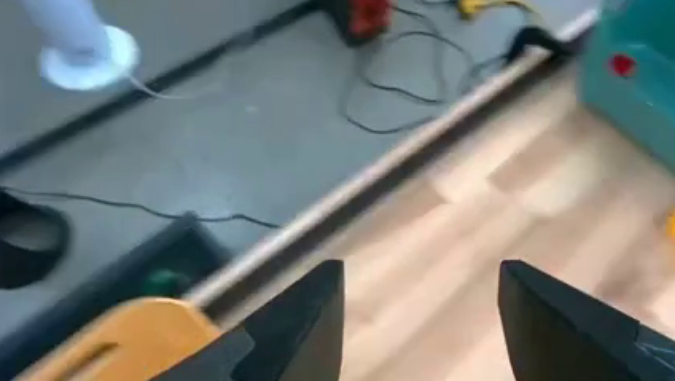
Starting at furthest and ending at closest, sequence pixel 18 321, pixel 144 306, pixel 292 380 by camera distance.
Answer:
pixel 18 321, pixel 144 306, pixel 292 380

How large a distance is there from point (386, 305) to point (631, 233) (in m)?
0.289

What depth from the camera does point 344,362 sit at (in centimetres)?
49.5

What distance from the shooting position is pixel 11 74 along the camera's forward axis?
5.982ft

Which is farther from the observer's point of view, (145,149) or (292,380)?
(145,149)

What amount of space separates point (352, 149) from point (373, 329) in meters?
1.153

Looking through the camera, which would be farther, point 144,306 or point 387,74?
point 387,74

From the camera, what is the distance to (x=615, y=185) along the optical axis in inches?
22.97

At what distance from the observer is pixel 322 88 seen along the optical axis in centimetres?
175.4

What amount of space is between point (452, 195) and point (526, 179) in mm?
91

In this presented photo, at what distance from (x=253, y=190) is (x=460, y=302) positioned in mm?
1120

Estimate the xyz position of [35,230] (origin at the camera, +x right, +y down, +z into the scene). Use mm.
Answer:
(-810, 107, 1448)

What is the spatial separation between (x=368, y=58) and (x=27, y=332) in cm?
133.6

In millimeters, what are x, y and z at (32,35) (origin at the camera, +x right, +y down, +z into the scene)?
(-1083, -551, 1913)

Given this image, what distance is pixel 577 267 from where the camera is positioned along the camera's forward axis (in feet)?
1.756

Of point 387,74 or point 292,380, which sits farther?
point 387,74

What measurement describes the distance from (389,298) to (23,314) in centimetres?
125.9

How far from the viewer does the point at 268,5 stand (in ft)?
6.430

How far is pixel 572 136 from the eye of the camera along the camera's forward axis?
0.620m

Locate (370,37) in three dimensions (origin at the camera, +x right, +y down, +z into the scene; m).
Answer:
(0.119, -0.542, 1.826)

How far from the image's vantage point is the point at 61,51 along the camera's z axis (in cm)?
173.2

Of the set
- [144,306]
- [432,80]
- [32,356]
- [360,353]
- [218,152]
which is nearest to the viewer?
[144,306]

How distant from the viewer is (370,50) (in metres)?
1.836
